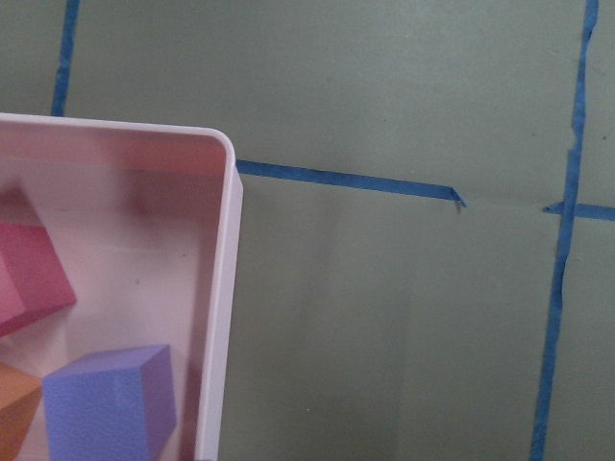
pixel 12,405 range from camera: 29.5 centimetres
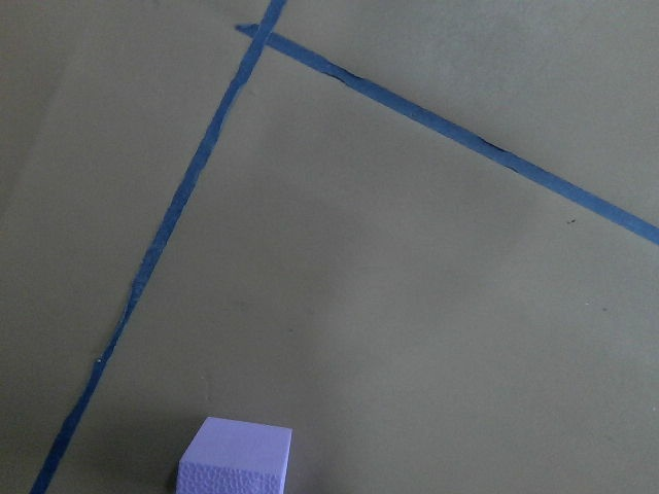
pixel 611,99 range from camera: 31.7 centimetres
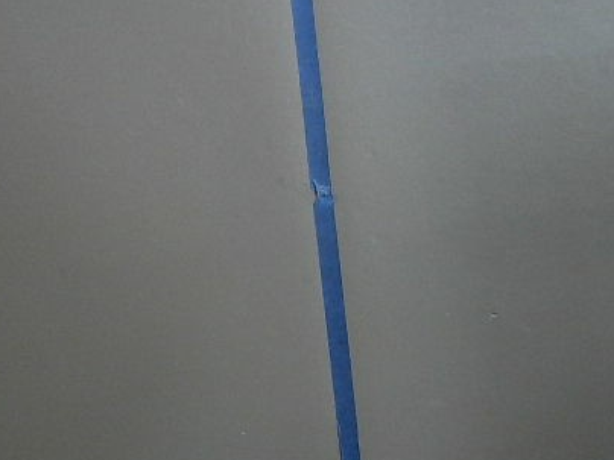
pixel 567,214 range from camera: 34.7 centimetres
